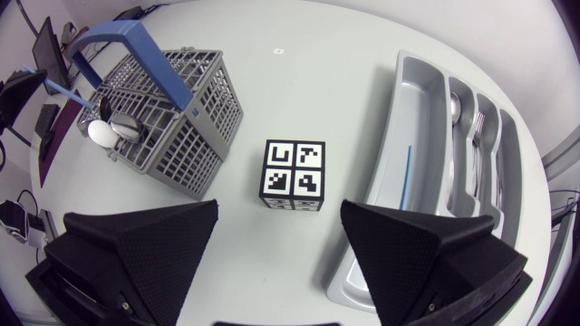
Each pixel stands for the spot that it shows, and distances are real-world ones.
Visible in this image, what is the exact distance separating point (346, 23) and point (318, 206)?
0.417 m

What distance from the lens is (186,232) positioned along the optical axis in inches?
2.77

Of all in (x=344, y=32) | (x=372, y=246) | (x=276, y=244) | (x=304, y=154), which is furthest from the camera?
(x=344, y=32)

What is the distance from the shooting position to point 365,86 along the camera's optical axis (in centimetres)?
30.5

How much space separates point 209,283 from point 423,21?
697 mm

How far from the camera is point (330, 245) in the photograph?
212 mm

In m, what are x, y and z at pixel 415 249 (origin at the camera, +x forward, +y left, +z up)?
(0.046, -0.039, -0.028)

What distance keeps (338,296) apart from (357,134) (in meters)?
0.204

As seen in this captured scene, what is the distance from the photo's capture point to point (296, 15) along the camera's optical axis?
42.5cm

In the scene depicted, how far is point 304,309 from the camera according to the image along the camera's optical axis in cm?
18.2

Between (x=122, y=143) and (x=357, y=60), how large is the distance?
38.0 cm

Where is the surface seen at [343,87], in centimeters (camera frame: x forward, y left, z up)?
(30.8, -9.8, 10.4)

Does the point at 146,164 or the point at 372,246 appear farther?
the point at 146,164

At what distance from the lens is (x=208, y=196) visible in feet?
0.829

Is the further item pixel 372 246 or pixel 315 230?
pixel 315 230

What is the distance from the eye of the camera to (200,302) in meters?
0.192

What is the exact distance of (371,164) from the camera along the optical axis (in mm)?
249
